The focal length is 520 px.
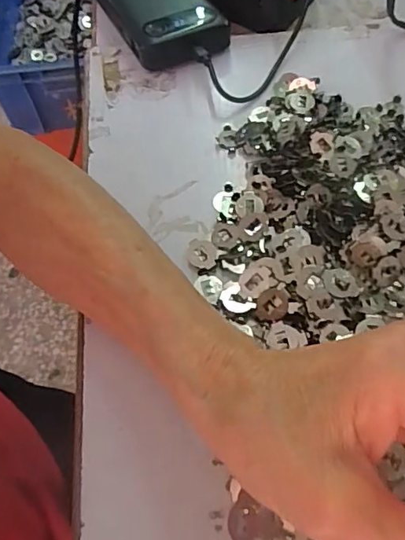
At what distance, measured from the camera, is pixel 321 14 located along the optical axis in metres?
0.44

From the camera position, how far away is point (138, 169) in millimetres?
343

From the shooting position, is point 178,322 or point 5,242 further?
point 5,242

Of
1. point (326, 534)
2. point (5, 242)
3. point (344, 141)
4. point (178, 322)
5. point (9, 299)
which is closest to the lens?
point (326, 534)

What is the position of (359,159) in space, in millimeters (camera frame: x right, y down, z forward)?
(99, -70, 320)

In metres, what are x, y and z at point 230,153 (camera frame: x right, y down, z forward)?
(0.019, -0.079, 0.346)

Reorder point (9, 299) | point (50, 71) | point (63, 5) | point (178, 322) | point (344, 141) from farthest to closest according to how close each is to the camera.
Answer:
point (9, 299) → point (63, 5) → point (50, 71) → point (344, 141) → point (178, 322)

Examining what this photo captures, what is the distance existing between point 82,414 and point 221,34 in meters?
0.28

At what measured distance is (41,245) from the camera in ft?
0.87

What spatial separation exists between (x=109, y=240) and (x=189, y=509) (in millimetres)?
127

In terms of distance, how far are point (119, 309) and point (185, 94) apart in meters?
0.20

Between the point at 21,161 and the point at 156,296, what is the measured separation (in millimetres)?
117

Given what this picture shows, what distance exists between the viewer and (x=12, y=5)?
0.85 metres

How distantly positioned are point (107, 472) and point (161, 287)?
9.3 cm

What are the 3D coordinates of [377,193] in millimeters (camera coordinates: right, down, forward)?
(103, -45, 301)

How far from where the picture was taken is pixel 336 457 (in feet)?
0.51

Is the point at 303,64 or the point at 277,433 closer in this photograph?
the point at 277,433

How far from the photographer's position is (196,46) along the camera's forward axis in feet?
1.23

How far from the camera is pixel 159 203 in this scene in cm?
32.4

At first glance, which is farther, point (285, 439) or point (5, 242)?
point (5, 242)

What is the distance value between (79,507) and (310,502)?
131mm

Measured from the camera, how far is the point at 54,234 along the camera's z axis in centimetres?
25.7

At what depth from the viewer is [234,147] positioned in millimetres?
346
